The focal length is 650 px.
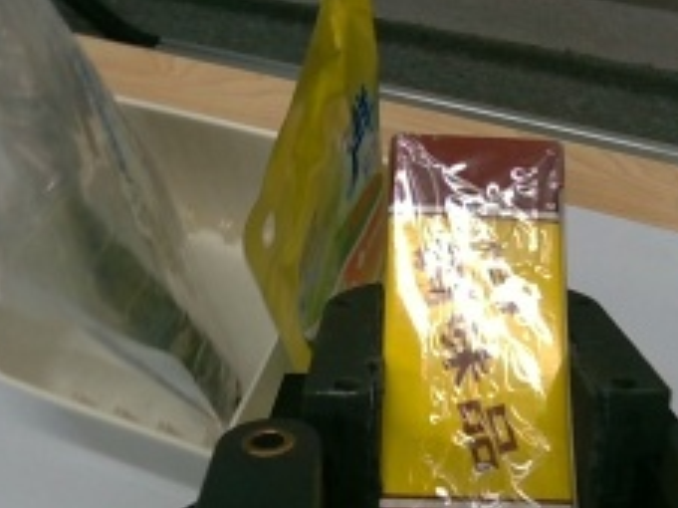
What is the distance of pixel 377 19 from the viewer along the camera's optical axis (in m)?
1.469

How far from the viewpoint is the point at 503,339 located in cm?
8.2

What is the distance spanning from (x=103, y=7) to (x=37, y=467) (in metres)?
1.329

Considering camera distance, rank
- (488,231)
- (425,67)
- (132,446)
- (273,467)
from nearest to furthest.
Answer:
(273,467), (488,231), (132,446), (425,67)

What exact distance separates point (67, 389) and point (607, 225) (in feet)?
1.028

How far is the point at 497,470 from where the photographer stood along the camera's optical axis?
7.6cm

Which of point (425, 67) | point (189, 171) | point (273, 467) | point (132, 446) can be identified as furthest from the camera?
point (425, 67)

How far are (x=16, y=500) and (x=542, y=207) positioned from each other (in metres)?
0.324

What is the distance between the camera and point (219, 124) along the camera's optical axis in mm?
324

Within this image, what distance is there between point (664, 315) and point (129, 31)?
139.0 centimetres

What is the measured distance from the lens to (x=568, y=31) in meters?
1.384

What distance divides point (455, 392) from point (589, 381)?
0.017m

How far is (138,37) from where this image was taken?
1.478m

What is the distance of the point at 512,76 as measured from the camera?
1.326 meters

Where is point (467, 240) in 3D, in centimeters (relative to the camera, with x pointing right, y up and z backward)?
(1.7, 0.2, -8.6)

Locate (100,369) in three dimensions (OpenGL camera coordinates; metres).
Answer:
(-0.126, -0.062, -0.355)

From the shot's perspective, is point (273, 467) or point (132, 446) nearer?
point (273, 467)

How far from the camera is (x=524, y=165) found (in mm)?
88

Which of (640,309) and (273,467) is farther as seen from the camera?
(640,309)

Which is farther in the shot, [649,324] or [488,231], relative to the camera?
[649,324]

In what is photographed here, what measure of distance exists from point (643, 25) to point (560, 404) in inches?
60.17

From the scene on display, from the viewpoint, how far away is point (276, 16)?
1508 millimetres

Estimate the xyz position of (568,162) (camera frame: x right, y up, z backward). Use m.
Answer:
(0.156, 0.062, -0.432)
